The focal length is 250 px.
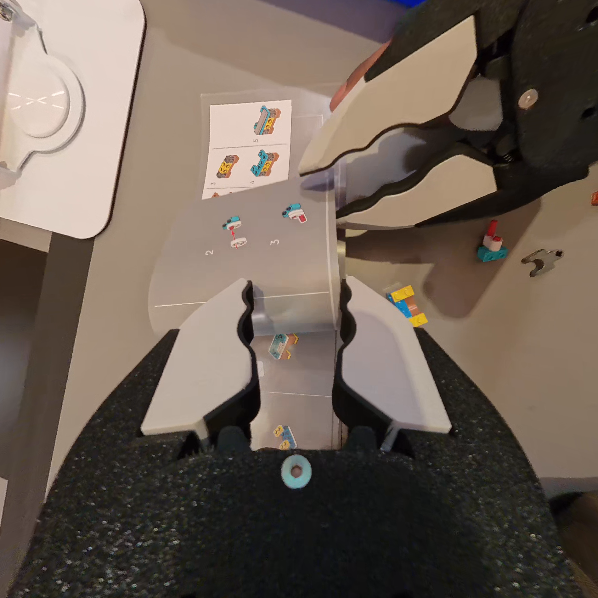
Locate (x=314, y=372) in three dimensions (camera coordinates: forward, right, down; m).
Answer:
(0.212, 0.013, 0.062)

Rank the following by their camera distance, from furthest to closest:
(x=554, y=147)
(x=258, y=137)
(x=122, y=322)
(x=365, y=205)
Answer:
1. (x=122, y=322)
2. (x=258, y=137)
3. (x=365, y=205)
4. (x=554, y=147)

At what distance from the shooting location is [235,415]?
2.73 inches

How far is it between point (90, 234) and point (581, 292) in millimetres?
429

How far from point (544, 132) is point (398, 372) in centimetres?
12.0

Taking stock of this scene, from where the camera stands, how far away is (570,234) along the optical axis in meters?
0.197

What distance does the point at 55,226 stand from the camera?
0.818ft

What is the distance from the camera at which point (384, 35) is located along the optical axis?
0.674ft

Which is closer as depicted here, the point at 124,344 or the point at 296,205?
the point at 296,205

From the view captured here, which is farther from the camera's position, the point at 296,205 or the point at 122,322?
the point at 122,322

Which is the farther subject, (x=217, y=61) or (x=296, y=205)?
(x=217, y=61)

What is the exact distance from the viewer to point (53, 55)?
0.780 feet

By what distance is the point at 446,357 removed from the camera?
8.0 centimetres

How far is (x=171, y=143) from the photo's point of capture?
0.233 m

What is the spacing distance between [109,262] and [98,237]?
1.05 inches

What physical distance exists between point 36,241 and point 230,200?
0.761 ft

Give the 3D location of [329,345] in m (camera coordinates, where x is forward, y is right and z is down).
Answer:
(0.204, 0.024, 0.038)

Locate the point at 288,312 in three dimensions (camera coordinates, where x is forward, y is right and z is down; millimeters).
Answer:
(142, -6, 8)

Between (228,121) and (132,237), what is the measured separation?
13.9 cm

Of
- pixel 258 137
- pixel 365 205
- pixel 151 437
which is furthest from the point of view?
pixel 258 137

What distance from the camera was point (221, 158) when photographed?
0.727ft

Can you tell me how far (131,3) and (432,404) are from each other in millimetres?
379

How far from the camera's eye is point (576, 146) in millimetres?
105
